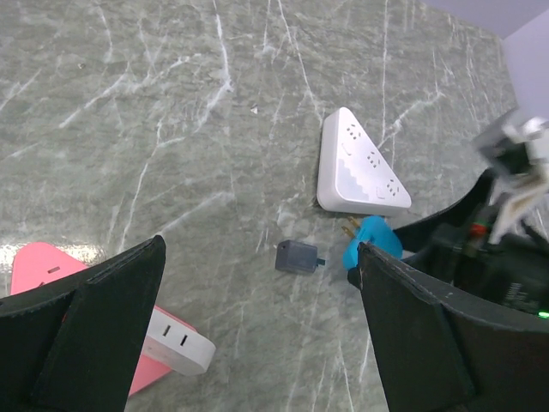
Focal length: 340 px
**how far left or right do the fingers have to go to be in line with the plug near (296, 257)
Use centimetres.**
2.7 centimetres right to line up with the plug near (296, 257).

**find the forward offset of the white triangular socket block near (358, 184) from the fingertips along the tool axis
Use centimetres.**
About 17.8 centimetres along the axis.

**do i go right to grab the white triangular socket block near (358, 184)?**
yes

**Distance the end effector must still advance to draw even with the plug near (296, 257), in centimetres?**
Close to 9.4 centimetres.

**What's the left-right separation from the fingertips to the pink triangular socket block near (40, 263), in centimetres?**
Approximately 16.0 centimetres left.

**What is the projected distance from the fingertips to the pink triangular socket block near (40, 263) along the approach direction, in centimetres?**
Something like 3.6 centimetres.

